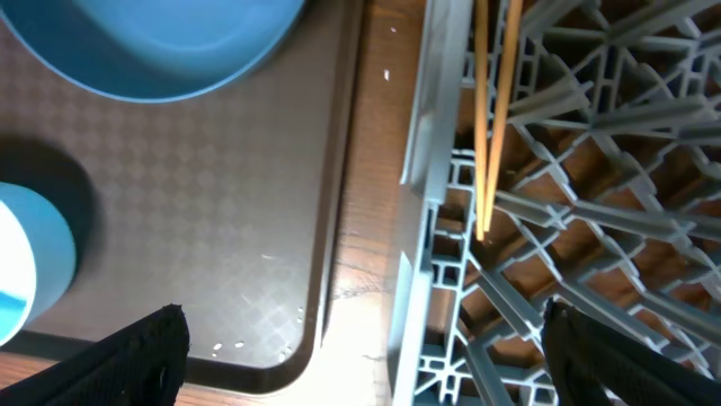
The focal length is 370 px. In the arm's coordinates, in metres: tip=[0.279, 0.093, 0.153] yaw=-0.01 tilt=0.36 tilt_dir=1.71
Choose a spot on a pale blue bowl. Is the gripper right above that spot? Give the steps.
Pale blue bowl: at (149, 51)
Where the gripper would land: (371, 233)
Offset right in the picture ≈ -0.152 m
Offset up in the picture ≈ 0.125 m
Picture right, in the arm's axes = (cos(yaw), sin(yaw)) = (cos(-0.01), sin(-0.01)) = (1.000, -0.010)
Picture up, in the arm's axes = (-sin(yaw), cos(yaw)) = (0.010, 1.000)
Move = offset right · picture right + offset up · picture up = -0.152 · (1.000, -0.010) + 0.125 · (0.010, 1.000) = (-0.151, 0.127) m
New position = tip + move = (0.279, 0.093) + (-0.151, 0.127) = (0.128, 0.220) m
Length of the move = √((-0.151)² + 0.127²) = 0.197 m
Lined up (within 0.02 m)? 0.197 ≥ 0.02, so no
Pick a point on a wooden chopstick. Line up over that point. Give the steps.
Wooden chopstick: at (504, 97)
Where the gripper would land: (371, 233)
Offset right in the picture ≈ 0.080 m
Offset up in the picture ≈ 0.088 m
Picture right, in the arm's axes = (cos(yaw), sin(yaw)) = (cos(-0.01), sin(-0.01)) = (1.000, -0.010)
Picture up, in the arm's axes = (-sin(yaw), cos(yaw)) = (0.010, 1.000)
Move = offset right · picture right + offset up · picture up = 0.080 · (1.000, -0.010) + 0.088 · (0.010, 1.000) = (0.081, 0.087) m
New position = tip + move = (0.279, 0.093) + (0.081, 0.087) = (0.360, 0.180) m
Length of the move = √(0.081² + 0.087²) = 0.119 m
Lined up already (within 0.02 m)? 0.119 ≥ 0.02, so no
